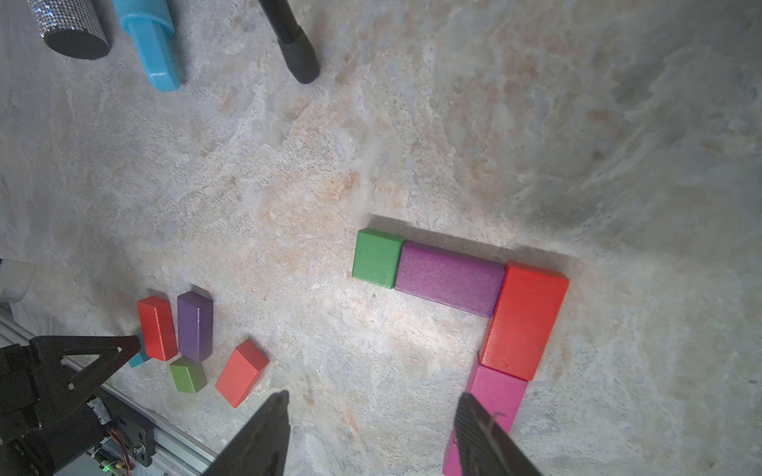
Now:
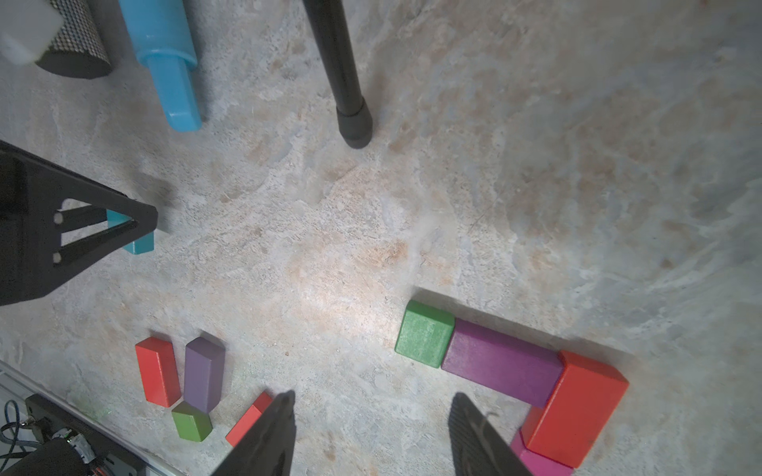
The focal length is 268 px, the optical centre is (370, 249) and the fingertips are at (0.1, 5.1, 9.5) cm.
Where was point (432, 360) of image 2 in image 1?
[386, 281]
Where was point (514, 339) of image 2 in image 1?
[464, 256]
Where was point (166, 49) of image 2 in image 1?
[142, 13]
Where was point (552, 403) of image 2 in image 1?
[499, 312]
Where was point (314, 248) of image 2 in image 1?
[280, 189]
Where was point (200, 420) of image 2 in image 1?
[193, 371]
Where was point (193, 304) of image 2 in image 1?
[184, 259]
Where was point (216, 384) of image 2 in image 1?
[207, 335]
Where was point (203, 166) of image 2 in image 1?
[184, 125]
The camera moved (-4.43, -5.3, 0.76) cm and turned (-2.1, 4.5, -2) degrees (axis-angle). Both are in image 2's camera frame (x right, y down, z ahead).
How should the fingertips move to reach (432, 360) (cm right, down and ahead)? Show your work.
Same point in image 1: (386, 281)
Lens distortion: small
With the camera's turn undone = (386, 281) rotated by (2.1, -4.5, 2) degrees = (364, 271)
Shift in y = 271 - 360 = -89 px
Pixels from centre = 271 - 249 = 22 px
Depth = (focal length · move down - pixels from centre · move ahead) / shift = (268 · (-5.3) - 22 · 0.76) / (-89) = (-1420.4 - 16.72) / (-89) = -1437.12 / (-89) = 16.1 cm
Right of the camera ≈ 3.8 cm
Down from the camera ≈ 6.3 cm
From the fingertips = (right, down, depth) - fingertips = (3.8, 6.3, 16.1) - (0.1, 5.1, 9.5) = (3.7, 1.2, 6.6) cm
Between the fingers? no
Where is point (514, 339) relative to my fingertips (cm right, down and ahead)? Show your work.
Same point in image 1: (464, 256)
Lens distortion: small
With the camera's turn undone = (464, 256) rotated by (2.1, -4.5, 2) degrees = (441, 249)
Shift in y = 249 - 339 = -90 px
Pixels from centre = 249 - 249 = 0 px
Depth = (focal length · move down - pixels from centre · move ahead) / shift = (268 · (-5.3) - 0 · 0.76) / (-90) = (-1420.4 - 0) / (-90) = -1420.4 / (-90) = 15.8 cm
Right of the camera ≈ 8.6 cm
Down from the camera ≈ 5.0 cm
From the fingertips = (right, down, depth) - fingertips = (8.6, 5.0, 15.8) - (0.1, 5.1, 9.5) = (8.5, -0.1, 6.3) cm
Between the fingers? no
